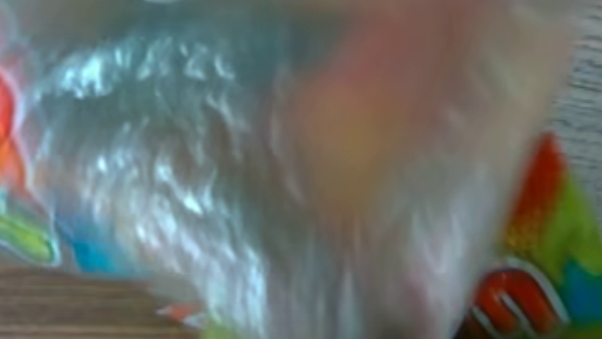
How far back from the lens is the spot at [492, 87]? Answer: 14.2 centimetres.
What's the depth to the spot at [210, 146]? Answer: 12.5 centimetres.
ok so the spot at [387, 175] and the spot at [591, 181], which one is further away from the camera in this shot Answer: The spot at [591, 181].
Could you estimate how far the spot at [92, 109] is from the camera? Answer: 12.0 centimetres.
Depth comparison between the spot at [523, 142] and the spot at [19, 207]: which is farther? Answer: The spot at [523, 142].
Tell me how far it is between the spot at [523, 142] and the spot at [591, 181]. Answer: 3.1 centimetres.
